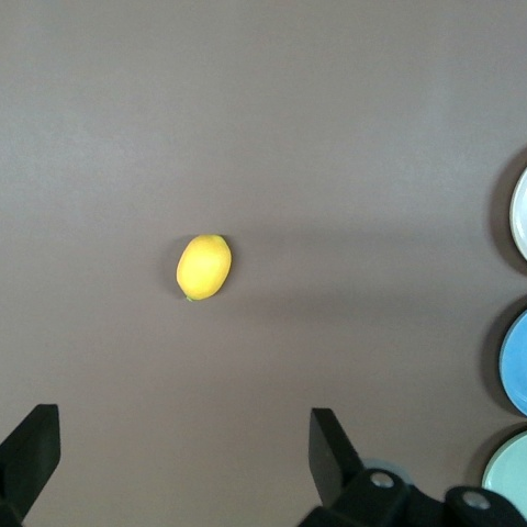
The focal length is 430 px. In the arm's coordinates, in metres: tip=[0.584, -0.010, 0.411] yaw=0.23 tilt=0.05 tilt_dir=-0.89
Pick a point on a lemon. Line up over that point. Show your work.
Lemon: at (204, 262)
Spot straight below the gripper: (197, 279)
Error right in the image ≈ 0.010 m
Error up in the image ≈ 0.020 m
Image right, in the arm's axes = (cos(yaw), sin(yaw)) = (cos(0.23), sin(0.23)) = (0.974, 0.228)
Image up, in the arm's axes = (-sin(yaw), cos(yaw)) = (-0.228, 0.974)
Move = error right · image right + error up · image up = 0.010 · (0.974, 0.228) + 0.020 · (-0.228, 0.974) = (0.005, 0.022) m
New position = tip + move = (0.584, -0.010) + (0.005, 0.022) = (0.589, 0.012) m
Distance to move = √(0.005² + 0.022²) = 0.023 m
Lined up before moving (within 0.02 m)? 0.023 ≥ 0.02, so no
